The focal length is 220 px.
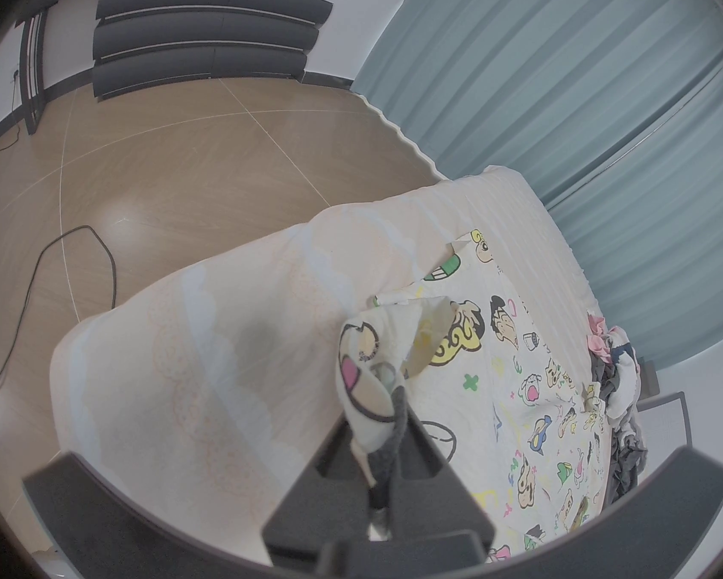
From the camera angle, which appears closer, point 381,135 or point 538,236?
point 538,236

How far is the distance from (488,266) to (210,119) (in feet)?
3.58

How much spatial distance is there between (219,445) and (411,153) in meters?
1.64

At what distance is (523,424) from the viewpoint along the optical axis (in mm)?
161

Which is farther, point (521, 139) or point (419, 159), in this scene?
point (419, 159)

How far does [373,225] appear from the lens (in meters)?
0.19

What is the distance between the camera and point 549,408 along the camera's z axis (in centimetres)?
18.6

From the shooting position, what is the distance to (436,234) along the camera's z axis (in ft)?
0.73

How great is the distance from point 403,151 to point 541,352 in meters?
1.44

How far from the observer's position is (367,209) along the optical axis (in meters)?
0.20

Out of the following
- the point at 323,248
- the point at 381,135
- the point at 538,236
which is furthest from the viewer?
the point at 381,135

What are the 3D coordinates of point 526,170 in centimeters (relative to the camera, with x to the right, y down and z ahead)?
(97.7, -70.3, 100.9)

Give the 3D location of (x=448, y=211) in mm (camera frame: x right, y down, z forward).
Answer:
(112, -101, 266)

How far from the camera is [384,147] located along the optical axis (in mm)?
1169

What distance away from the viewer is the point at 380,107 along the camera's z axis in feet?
4.52

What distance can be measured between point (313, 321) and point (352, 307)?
0.088 feet

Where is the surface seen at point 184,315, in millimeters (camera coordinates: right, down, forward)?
(-89, 14, 96)

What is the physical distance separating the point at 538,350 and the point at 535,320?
52mm

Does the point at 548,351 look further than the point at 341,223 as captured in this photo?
Yes

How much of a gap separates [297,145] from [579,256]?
1.70m

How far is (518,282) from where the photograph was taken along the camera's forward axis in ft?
0.94

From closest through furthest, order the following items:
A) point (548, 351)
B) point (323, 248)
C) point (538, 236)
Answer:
point (323, 248) → point (548, 351) → point (538, 236)

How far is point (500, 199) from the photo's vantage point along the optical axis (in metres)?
0.44
